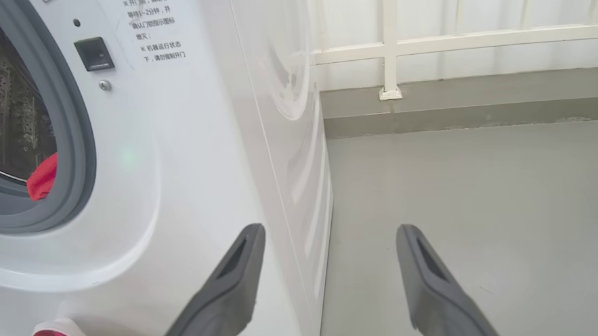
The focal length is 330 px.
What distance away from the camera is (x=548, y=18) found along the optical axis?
1029 mm

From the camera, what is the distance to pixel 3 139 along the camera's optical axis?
1.932 feet

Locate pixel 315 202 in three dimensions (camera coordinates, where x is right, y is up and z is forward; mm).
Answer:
(27, -58, 558)

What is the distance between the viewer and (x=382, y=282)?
591 mm

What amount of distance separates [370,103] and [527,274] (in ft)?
2.389

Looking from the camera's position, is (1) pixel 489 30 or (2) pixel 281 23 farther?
(1) pixel 489 30

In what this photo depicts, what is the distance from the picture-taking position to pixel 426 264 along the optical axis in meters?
0.084

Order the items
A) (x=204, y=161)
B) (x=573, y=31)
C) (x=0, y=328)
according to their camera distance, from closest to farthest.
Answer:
(x=204, y=161), (x=0, y=328), (x=573, y=31)

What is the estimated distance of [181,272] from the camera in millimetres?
348

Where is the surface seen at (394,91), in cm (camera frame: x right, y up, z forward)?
(32.0, 25.7, 113.7)

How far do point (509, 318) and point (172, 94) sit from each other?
1.868ft

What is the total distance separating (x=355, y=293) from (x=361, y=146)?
56.3 centimetres

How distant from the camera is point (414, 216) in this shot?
2.401 ft

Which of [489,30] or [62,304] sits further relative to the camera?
[489,30]

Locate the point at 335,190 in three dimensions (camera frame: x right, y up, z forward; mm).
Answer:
(93, -59, 861)

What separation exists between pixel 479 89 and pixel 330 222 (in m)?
0.750

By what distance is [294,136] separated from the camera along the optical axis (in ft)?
1.415

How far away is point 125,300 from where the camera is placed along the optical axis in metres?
0.391

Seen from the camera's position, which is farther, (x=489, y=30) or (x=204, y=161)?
(x=489, y=30)

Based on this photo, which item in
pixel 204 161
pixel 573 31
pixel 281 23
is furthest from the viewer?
pixel 573 31

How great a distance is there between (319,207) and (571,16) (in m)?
1.058

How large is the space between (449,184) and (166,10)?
2.497 ft

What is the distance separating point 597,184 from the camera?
71.2 cm
